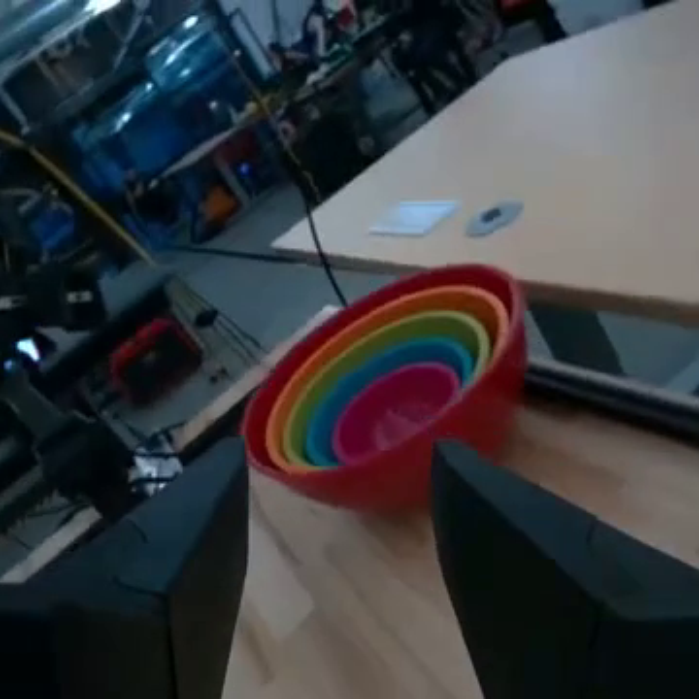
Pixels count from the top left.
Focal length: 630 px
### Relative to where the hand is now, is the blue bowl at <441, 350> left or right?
I'm going with right.

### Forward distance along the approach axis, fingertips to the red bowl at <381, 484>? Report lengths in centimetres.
It's 28.4cm.

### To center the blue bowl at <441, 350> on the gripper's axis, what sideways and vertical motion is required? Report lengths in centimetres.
Go 12.6cm right and 13.0cm down.

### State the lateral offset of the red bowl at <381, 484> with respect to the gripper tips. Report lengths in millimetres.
It comes to 60mm right.

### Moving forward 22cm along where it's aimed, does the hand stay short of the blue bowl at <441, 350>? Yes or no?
Yes

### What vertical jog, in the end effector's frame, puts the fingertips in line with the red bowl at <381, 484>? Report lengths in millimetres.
Shift 185mm down.

